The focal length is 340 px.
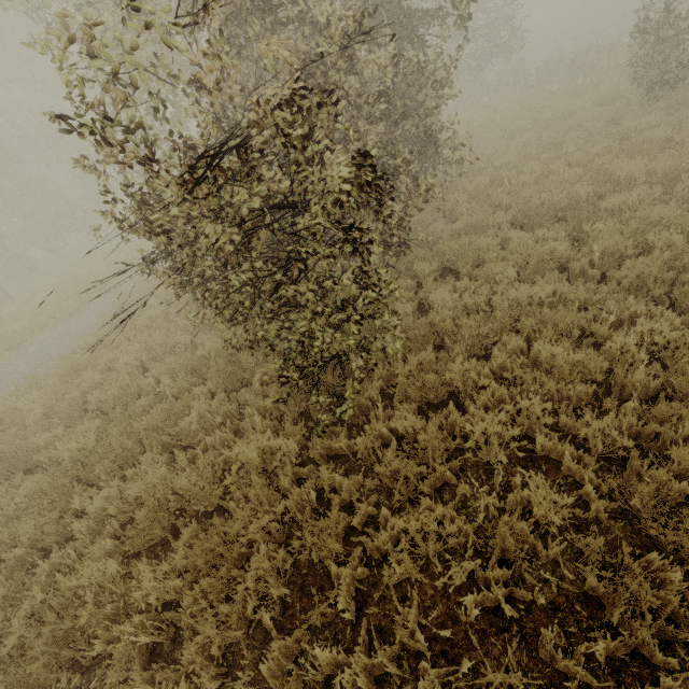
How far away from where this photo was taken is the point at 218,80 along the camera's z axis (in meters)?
2.18

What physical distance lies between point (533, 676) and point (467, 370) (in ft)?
10.3

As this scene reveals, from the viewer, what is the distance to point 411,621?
2799 millimetres

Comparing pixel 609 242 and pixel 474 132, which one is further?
pixel 474 132

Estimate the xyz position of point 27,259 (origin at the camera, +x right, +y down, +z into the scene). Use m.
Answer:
(-13.83, -3.69, 15.03)

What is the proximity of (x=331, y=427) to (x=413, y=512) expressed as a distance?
5.08 ft

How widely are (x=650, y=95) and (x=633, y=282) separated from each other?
1146cm

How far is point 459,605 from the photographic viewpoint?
301cm

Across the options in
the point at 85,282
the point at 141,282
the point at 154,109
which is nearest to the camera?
the point at 154,109

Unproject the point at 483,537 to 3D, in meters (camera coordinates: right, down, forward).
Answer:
(1.22, 1.70, 3.03)

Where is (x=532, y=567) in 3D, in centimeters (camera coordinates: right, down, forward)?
(167, 199, 307)

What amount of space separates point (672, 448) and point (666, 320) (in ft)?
6.75

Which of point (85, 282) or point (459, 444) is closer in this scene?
point (459, 444)

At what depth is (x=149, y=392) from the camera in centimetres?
688

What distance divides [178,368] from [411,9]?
344 inches

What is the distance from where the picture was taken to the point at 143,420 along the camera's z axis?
5.64 metres

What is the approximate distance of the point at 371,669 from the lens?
107 inches

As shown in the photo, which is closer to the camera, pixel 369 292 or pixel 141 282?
pixel 369 292

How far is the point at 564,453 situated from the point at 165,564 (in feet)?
13.9

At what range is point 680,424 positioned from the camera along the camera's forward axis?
3375 millimetres

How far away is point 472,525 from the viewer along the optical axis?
329 cm

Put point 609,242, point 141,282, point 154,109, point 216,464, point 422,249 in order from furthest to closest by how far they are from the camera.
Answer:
point 141,282, point 422,249, point 609,242, point 216,464, point 154,109

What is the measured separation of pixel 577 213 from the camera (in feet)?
21.6
